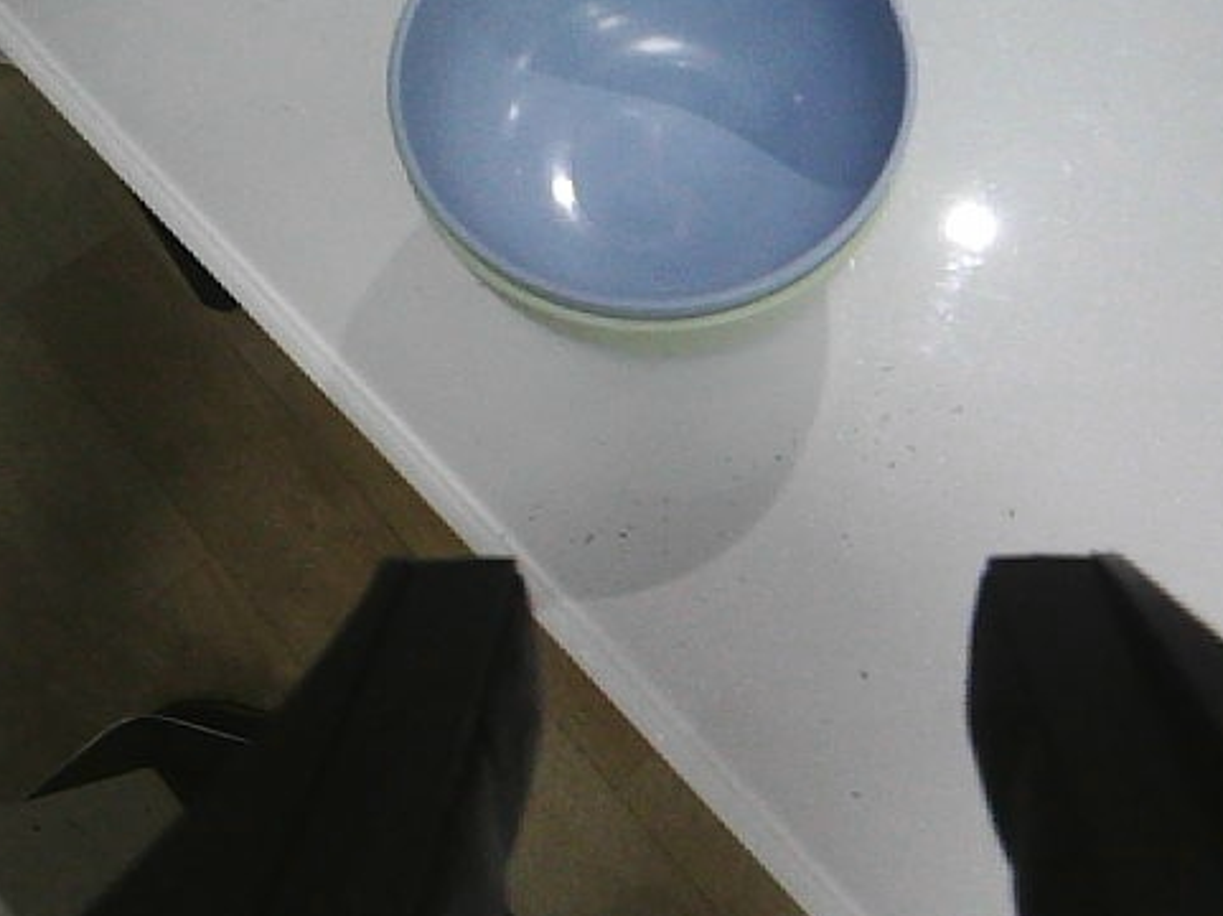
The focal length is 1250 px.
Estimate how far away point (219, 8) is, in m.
0.414
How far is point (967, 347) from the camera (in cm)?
36.7
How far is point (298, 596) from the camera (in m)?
1.168
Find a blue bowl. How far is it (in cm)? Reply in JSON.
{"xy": [649, 75], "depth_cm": 37.9}
